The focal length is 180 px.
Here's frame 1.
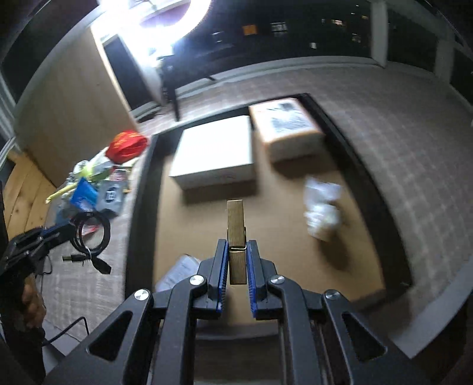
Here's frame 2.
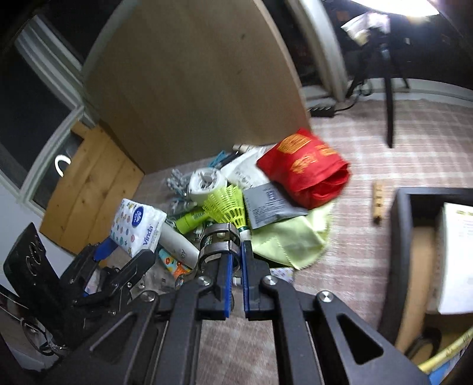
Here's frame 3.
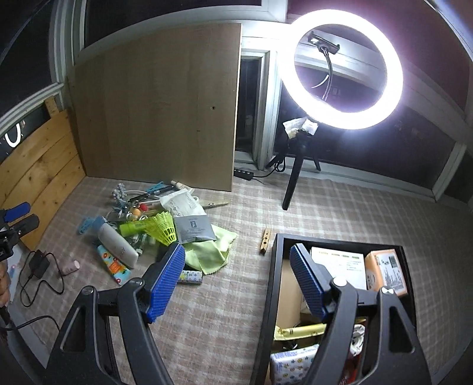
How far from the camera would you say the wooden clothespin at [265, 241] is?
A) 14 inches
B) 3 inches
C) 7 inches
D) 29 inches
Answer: A
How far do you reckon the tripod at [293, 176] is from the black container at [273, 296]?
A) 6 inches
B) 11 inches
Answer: B
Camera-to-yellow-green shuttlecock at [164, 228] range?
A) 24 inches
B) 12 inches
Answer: B
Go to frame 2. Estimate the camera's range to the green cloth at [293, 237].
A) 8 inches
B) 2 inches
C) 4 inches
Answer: A
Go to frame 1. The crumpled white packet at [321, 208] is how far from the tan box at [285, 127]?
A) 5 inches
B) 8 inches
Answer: A
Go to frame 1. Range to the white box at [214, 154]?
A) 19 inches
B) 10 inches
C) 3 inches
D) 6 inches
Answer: B
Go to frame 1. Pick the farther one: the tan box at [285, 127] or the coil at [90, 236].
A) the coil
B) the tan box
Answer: A
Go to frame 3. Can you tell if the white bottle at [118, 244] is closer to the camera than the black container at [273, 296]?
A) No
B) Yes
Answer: A
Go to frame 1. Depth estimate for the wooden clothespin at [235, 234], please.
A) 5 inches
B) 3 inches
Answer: A
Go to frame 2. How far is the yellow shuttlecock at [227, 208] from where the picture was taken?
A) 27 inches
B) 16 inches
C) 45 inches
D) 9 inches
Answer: D
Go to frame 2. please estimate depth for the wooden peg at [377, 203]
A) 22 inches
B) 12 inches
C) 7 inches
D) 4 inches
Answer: C
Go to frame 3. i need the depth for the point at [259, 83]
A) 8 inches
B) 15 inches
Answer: B
